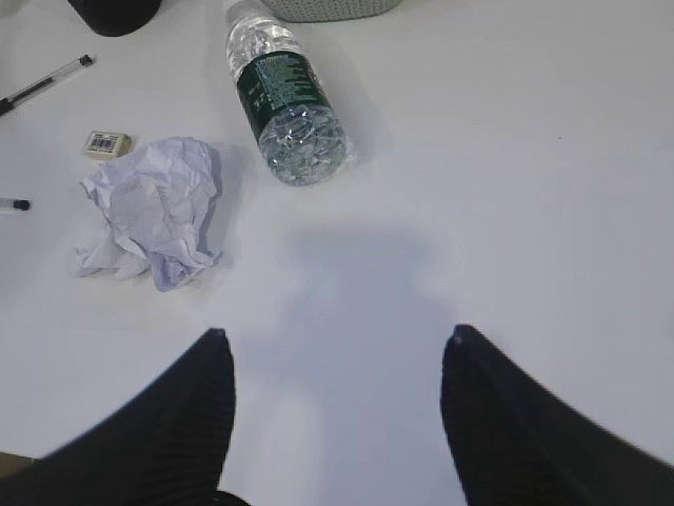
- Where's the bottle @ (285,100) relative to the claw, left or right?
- Left
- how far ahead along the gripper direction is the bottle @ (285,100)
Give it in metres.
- 0.254 metres
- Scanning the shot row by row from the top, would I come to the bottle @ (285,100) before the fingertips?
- Yes
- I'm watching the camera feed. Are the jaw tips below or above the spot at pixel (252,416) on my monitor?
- Above
